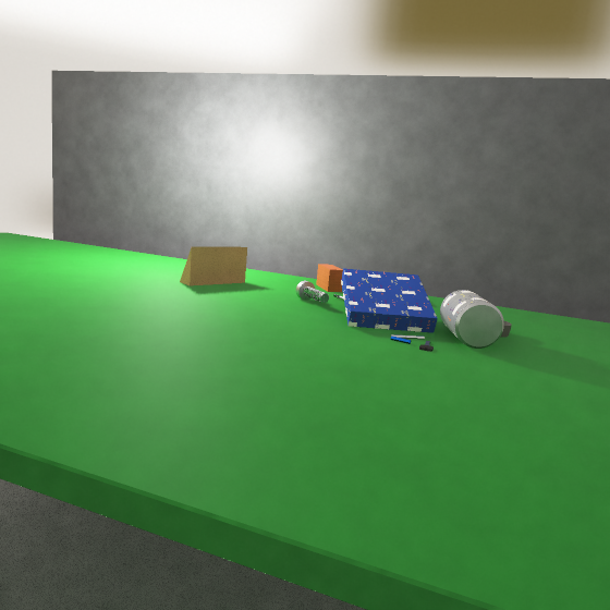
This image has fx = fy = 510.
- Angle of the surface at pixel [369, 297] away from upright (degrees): 72°
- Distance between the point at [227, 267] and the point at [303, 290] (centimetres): 20.0 cm
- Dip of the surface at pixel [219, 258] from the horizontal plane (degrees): 90°
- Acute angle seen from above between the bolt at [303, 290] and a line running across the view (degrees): 60°
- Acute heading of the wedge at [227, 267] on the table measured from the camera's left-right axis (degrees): 43°
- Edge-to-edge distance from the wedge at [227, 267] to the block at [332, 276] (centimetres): 17.5 cm
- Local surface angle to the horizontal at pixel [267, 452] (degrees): 0°
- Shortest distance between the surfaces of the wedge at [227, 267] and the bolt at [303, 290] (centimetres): 17.6 cm
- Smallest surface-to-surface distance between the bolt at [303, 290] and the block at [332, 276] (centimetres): 10.5 cm
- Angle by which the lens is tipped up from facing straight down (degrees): 78°
